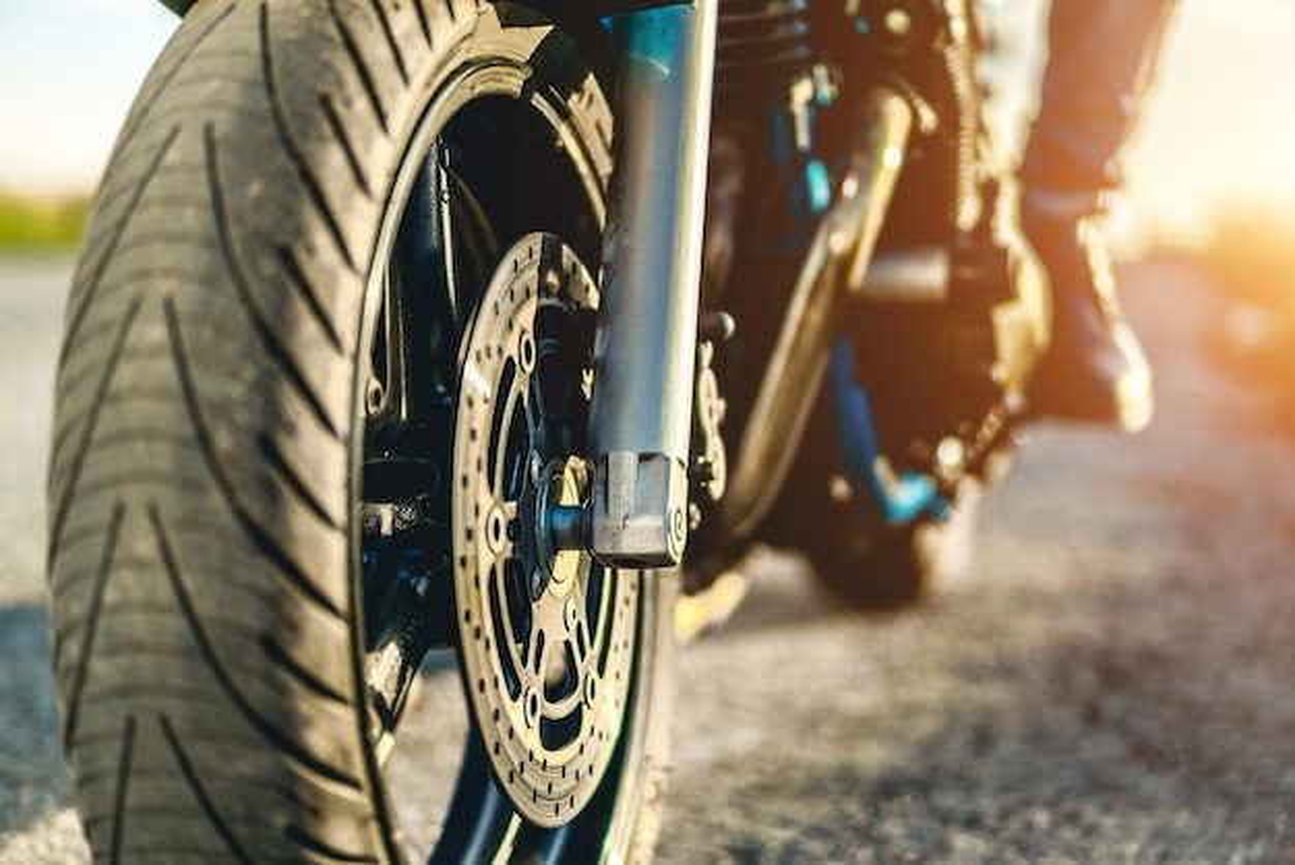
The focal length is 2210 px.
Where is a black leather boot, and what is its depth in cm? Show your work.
Pixel: (1085, 325)
Opposite edges: (1056, 201), (1107, 423)
Apparent size = √((1107 - 1056)² + (423 - 201)²) = 228 px
Real size ≈ 18.9 cm
Depth = focal length · real size / apparent size = 2210 · 18.9 / 228 = 183.2 cm
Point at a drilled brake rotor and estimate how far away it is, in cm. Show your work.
Pixel: (516, 549)
Opposite edges: (524, 239), (549, 822)
Apparent size = √((549 - 524)² + (822 - 239)²) = 584 px
Real size ≈ 31.9 cm
Depth = focal length · real size / apparent size = 2210 · 31.9 / 584 = 120.7 cm
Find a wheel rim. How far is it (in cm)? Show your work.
Pixel: (458, 526)
Opposite edges: (470, 73), (514, 849)
Apparent size = √((514 - 470)² + (849 - 73)²) = 777 px
Real size ≈ 42.3 cm
Depth = focal length · real size / apparent size = 2210 · 42.3 / 777 = 120.3 cm
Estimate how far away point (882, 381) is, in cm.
168.7
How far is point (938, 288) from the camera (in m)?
1.614
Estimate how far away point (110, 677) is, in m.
1.032
